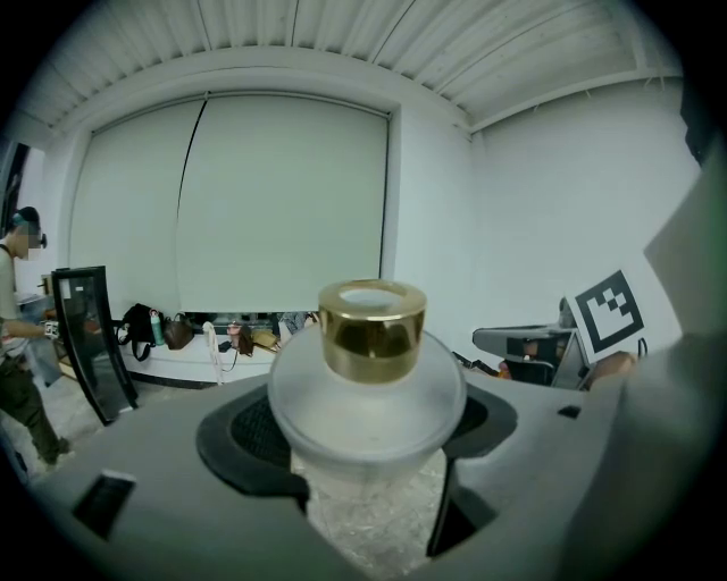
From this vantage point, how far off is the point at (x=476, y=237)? 1.71 meters
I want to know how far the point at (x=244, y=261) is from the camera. 1.16 meters
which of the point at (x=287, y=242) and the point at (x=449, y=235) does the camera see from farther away the point at (x=449, y=235)
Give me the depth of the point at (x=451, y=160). 1.47 meters
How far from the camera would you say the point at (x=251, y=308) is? 1.23 meters
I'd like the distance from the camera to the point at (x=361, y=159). 1.34 meters
